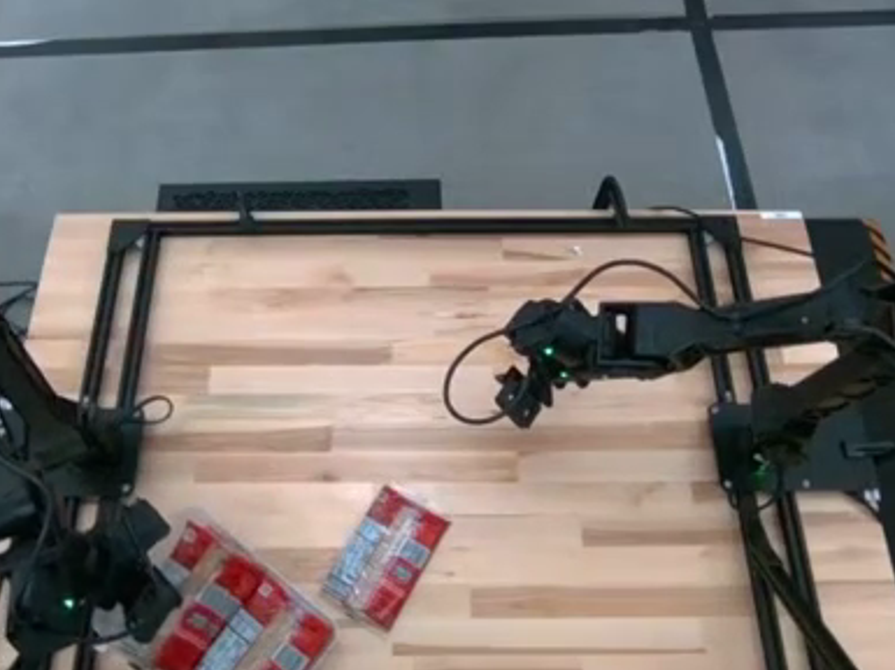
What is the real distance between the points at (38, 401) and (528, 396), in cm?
57.5
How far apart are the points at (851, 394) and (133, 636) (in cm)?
78.5
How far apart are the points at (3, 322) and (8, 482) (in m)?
0.208
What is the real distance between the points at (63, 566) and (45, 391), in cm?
23.3
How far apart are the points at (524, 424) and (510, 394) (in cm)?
4.3
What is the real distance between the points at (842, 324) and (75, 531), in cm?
77.1
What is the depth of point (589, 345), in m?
0.804
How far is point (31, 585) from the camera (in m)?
0.673
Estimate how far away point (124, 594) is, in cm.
78.6
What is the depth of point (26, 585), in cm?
67.4
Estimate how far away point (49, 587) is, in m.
0.684
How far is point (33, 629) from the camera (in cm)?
67.0
